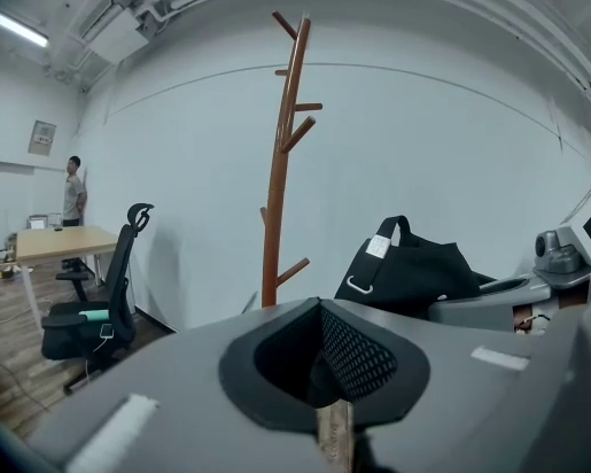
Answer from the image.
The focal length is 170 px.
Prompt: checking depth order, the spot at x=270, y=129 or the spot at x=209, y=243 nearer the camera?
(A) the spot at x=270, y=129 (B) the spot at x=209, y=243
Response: (A)

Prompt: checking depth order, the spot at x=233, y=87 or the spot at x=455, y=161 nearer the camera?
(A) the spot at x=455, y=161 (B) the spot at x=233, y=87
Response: (A)

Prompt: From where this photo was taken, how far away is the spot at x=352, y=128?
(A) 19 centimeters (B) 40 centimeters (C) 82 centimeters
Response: (C)

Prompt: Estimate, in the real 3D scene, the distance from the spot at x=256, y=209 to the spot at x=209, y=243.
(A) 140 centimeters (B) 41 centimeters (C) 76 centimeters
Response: (B)

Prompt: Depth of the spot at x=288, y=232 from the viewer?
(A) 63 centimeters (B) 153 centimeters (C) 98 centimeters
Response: (C)

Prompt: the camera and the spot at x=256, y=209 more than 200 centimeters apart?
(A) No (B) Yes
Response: (A)

